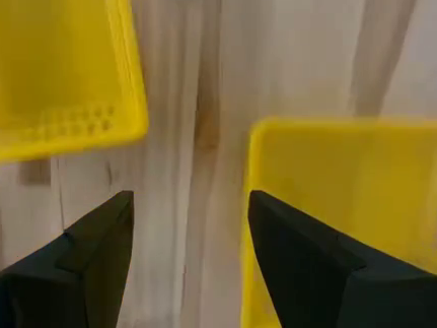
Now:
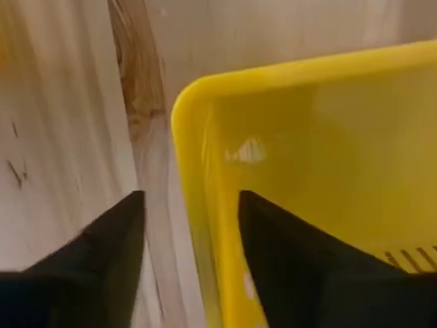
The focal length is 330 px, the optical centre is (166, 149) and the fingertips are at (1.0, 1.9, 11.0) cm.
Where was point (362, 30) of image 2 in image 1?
[337, 109]
